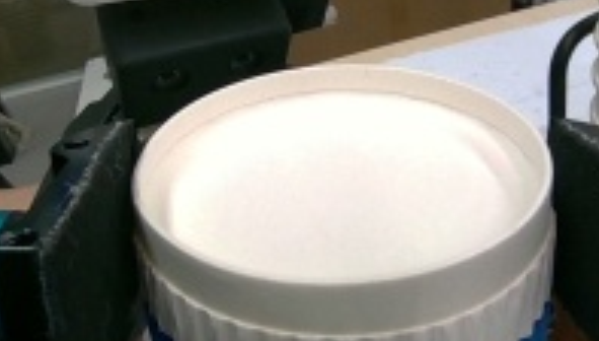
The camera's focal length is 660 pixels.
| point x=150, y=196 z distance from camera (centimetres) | 9.3 |
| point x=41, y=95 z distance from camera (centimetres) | 248.3 |
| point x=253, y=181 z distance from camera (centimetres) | 9.8 |
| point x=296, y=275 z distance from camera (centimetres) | 7.6 |
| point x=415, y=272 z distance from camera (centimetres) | 7.5 |
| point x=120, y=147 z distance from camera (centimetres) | 9.8 |
